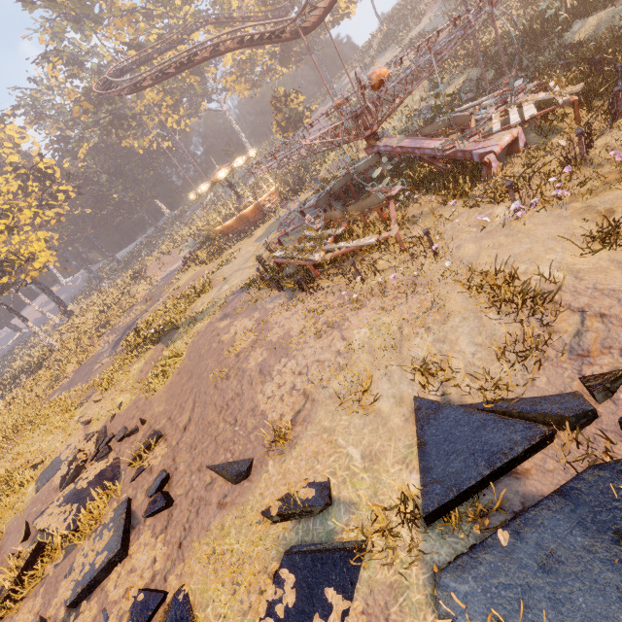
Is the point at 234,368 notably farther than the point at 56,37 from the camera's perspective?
No

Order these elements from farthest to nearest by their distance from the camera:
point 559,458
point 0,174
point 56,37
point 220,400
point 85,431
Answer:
1. point 0,174
2. point 56,37
3. point 85,431
4. point 220,400
5. point 559,458

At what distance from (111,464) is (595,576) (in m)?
11.0

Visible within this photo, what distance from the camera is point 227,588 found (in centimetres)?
464

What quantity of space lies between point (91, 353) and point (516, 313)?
31668 millimetres

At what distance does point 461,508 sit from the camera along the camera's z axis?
3799mm

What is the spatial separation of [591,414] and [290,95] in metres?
44.9

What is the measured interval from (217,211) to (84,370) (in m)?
26.2

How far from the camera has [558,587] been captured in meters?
2.81

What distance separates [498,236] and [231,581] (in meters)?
8.15

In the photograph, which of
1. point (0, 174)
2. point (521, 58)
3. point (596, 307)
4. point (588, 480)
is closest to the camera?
point (588, 480)

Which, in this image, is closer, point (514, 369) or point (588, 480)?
point (588, 480)

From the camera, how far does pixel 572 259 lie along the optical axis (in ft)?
17.5

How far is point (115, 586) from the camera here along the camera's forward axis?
5.83 metres

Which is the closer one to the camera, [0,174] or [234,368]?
[234,368]

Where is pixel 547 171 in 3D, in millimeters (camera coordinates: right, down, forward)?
(5933, -3496, 7797)

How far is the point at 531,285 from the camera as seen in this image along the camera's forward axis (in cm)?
538

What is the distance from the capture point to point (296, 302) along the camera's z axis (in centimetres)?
1010

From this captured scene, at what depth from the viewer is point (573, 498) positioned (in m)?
3.07

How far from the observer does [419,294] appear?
6812mm

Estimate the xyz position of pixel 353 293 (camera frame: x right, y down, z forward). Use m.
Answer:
(1.11, -0.45, 8.20)

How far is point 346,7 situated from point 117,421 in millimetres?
57491

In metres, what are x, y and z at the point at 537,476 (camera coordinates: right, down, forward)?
(2.64, 1.93, 3.62)
